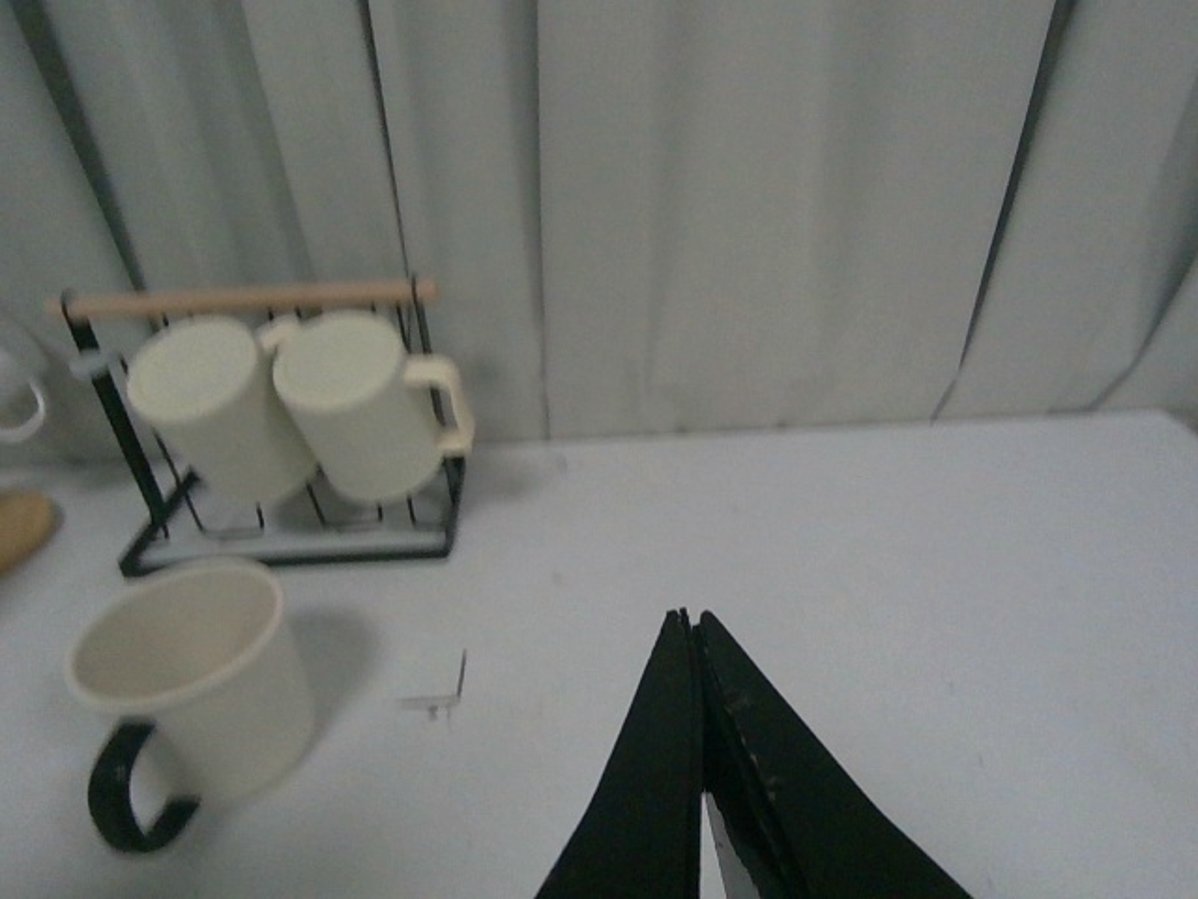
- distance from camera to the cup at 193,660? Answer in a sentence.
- The distance from the camera to the cup at 193,660 is 399 mm.
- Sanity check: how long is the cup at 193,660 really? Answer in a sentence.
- The overall length of the cup at 193,660 works out to 116 mm.
